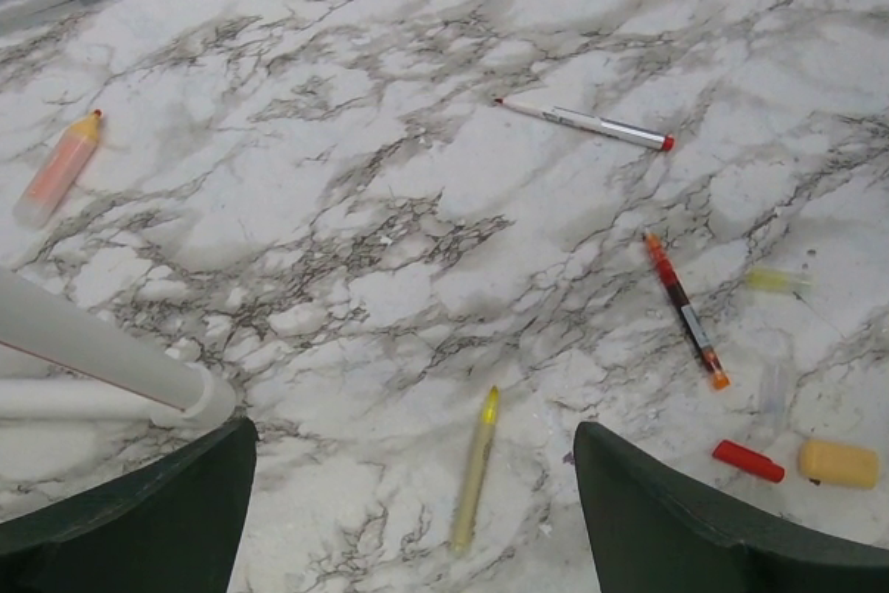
Query: Lateral alignment with the red-orange pen @ x=703, y=345: which direction should the gripper move?
Result: Right
Query: In the camera view, which horizontal direction from the gripper is the yellow pen @ x=463, y=524 in?
Result: Right
Query: Which side of the image would the stubby red plastic cap @ x=742, y=458 move toward on its way to the yellow pen @ x=463, y=524, the left or the right?
Result: Left
Query: When the yellow pen @ x=463, y=524 is moved to the orange pen @ x=39, y=202, is the motion up or down in the image?
Result: Up
Query: To end up at the orange pen @ x=39, y=202, should the stubby red plastic cap @ x=742, y=458 be nudged left or right?
Result: Left
